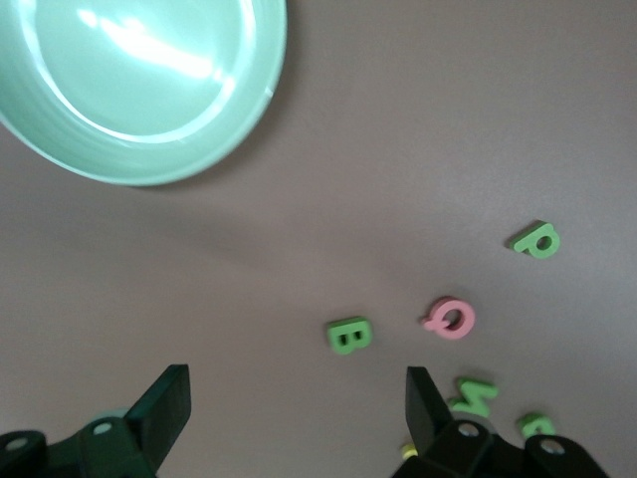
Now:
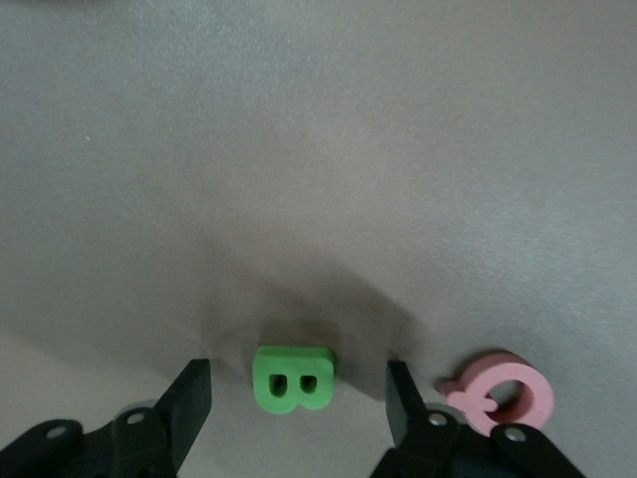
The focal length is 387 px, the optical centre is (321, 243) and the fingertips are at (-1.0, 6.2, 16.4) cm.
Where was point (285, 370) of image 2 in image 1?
[344, 332]
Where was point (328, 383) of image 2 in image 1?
[368, 332]
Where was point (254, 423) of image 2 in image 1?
[335, 361]
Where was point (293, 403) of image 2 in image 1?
[352, 347]
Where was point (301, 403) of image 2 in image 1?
[355, 346]
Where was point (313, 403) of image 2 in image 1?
[361, 344]
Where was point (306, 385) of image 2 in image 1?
[357, 336]
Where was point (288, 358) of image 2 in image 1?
[344, 325]
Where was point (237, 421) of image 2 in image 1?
[325, 364]
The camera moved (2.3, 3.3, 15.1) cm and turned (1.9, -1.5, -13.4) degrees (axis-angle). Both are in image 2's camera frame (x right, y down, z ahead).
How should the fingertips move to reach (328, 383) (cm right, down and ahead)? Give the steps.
Match in image 1: (368, 332)
Lens distortion: small
Without the rotation = (368, 332) rotated by (-1.9, 1.5, 13.4) degrees = (355, 356)
Parallax in x = 355 - 328 = 27 px
Pixels from centre = 355 - 321 = 34 px
Depth = (focal length * move right - pixels from centre * move ahead) / parallax = (387 * 2.3 - 34 * 15.1) / 27 = (890.1 - 513.4) / 27 = 376.7 / 27 = 14.0 cm
Right of the camera = (x - centre x) * depth / focal length = (328 - 321) * 14.0 / 387 = 0.3 cm
Down from the camera = (y - centre y) * depth / focal length = (383 - 243) * 14.0 / 387 = 5.1 cm
From the fingertips = (right, down, depth) - fingertips = (0.3, 5.1, 14.0) - (-1.0, 6.2, 16.4) = (1.3, -1.1, -2.4) cm
Between the fingers? maybe
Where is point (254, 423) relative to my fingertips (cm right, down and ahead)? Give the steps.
Match in image 1: (335, 361)
Lens distortion: small
Without the rotation = (335, 361) rotated by (-1.9, 1.5, 13.4) degrees = (316, 376)
Parallax in x = 316 - 254 = 62 px
Pixels from centre = 316 - 321 = -5 px
Depth = (focal length * move right - pixels from centre * move ahead) / parallax = (387 * 2.3 - (-5) * 15.1) / 62 = (890.1 - (-75.5)) / 62 = 965.6 / 62 = 15.6 cm
Right of the camera = (x - centre x) * depth / focal length = (254 - 321) * 15.6 / 387 = -2.7 cm
Down from the camera = (y - centre y) * depth / focal length = (423 - 243) * 15.6 / 387 = 7.3 cm
From the fingertips = (right, down, depth) - fingertips = (-2.7, 7.3, 15.6) - (-1.0, 6.2, 16.4) = (-1.7, 1.1, -0.8) cm
Between the fingers? yes
